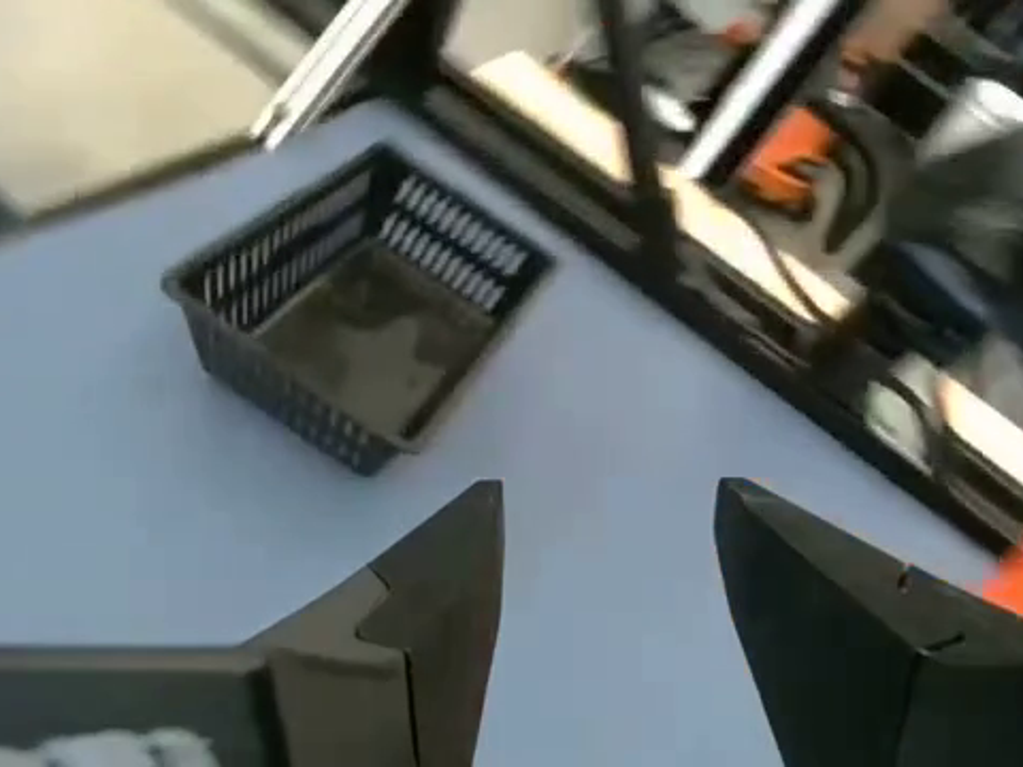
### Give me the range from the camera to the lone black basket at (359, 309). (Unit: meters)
0.345

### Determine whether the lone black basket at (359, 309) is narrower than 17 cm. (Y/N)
Y

